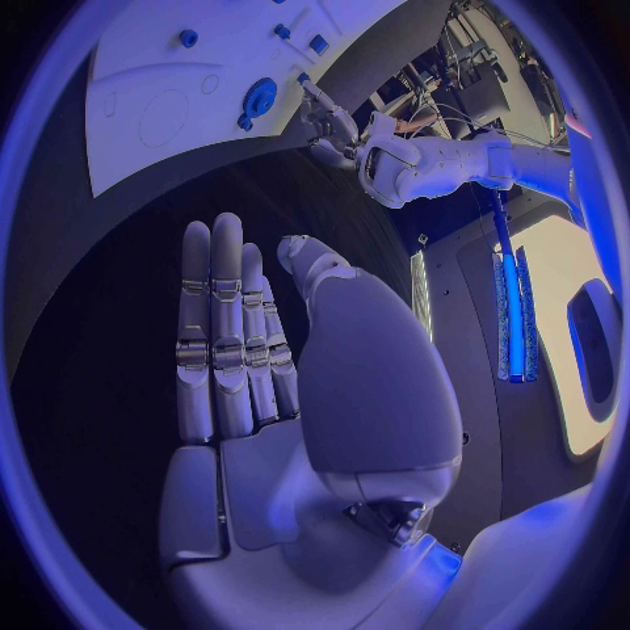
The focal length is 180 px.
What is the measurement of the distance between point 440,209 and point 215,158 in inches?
138.18

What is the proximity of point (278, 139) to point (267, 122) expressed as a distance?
13.5 centimetres

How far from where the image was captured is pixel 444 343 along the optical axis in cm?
172.0

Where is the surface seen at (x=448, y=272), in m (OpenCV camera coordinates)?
(2.073, -0.502, 2.142)

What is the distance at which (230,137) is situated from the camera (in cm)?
22.8

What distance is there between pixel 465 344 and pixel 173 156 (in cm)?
237.4

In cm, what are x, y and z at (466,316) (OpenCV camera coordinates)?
(187.9, 2.8, 162.4)

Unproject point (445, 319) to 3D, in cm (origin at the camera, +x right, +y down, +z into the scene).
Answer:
(171.3, 5.6, 184.4)

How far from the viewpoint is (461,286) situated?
1.859 metres

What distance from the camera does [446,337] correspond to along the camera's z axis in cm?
171.8

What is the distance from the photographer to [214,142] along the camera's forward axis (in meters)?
0.207

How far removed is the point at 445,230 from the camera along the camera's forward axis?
248.7 centimetres

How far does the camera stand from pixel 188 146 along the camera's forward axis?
6.71 inches

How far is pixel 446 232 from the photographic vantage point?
2.496m

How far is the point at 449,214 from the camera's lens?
234.3 cm
